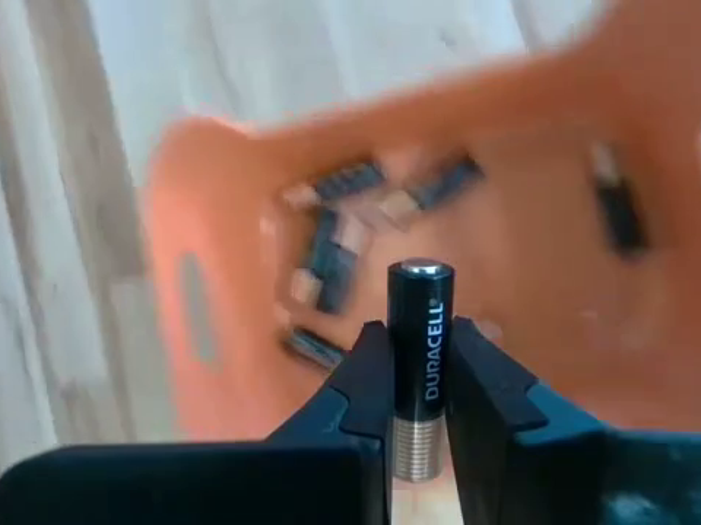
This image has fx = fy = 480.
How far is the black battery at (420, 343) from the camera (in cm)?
9.2
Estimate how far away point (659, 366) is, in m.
0.188
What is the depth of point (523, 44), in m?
0.226
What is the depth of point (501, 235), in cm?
22.5
